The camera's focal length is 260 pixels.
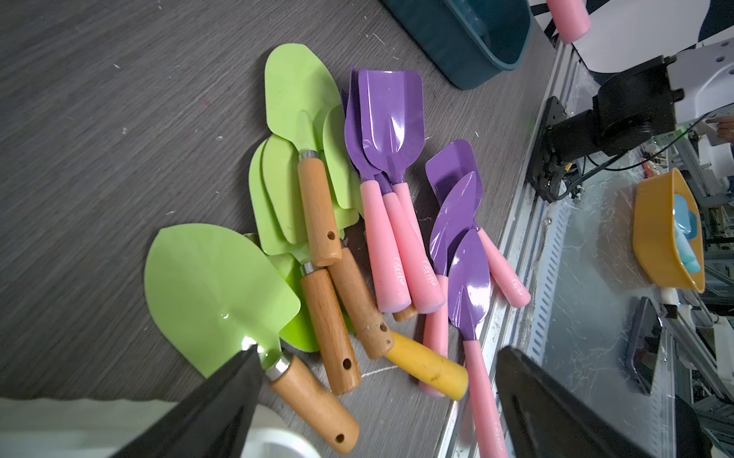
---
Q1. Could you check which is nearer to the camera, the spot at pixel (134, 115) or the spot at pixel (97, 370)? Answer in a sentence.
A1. The spot at pixel (97, 370) is closest.

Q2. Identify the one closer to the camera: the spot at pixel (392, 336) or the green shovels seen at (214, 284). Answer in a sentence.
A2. The green shovels seen at (214, 284) are closer to the camera.

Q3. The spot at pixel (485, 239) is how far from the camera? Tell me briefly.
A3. Looks like 29.5 cm.

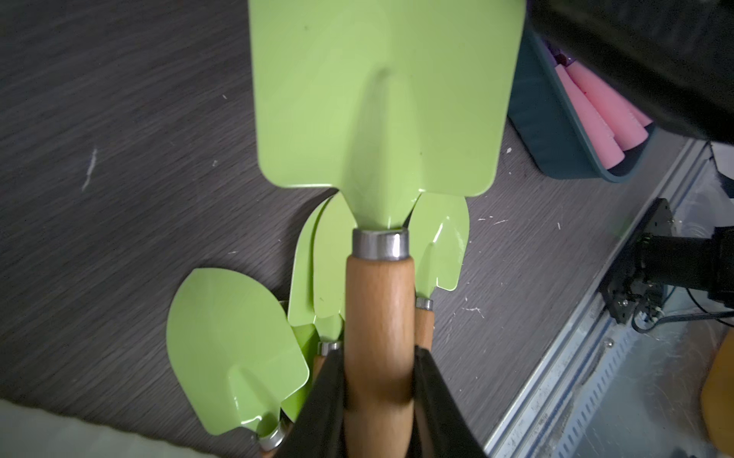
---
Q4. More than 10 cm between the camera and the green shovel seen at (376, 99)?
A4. No.

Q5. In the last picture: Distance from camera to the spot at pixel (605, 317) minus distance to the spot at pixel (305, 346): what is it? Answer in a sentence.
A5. The gap is 16.5 cm.

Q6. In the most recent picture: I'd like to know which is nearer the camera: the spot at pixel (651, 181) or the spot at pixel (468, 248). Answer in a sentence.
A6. The spot at pixel (468, 248) is in front.

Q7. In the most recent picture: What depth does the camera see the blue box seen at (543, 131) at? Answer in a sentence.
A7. The camera is 24.5 cm from the blue box seen at (543, 131).

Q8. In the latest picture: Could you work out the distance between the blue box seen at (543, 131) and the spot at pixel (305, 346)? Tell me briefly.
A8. Best guess: 27.5 cm.

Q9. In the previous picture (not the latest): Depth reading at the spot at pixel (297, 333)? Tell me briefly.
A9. About 18.0 cm from the camera.

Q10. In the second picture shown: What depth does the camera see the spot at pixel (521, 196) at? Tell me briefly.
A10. 28.3 cm, roughly.

